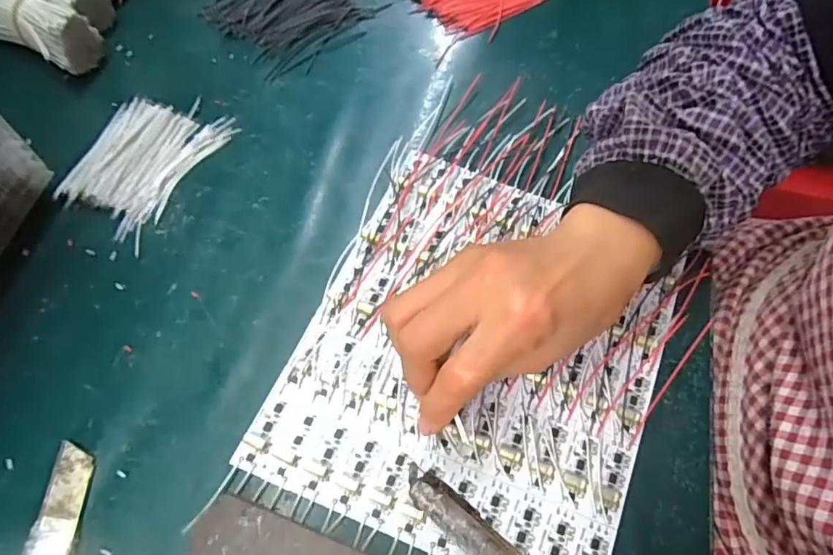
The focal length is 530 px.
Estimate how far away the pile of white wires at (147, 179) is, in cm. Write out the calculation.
Endpoints: (215, 120), (122, 240)
Actual size ≈ 10.1 cm
Apparent size = √((215 − 122)² + (240 − 120)²) = 152 px
Depth = focal length × actual size / apparent size = 530 × 10.1 / 152 = 35.2 cm
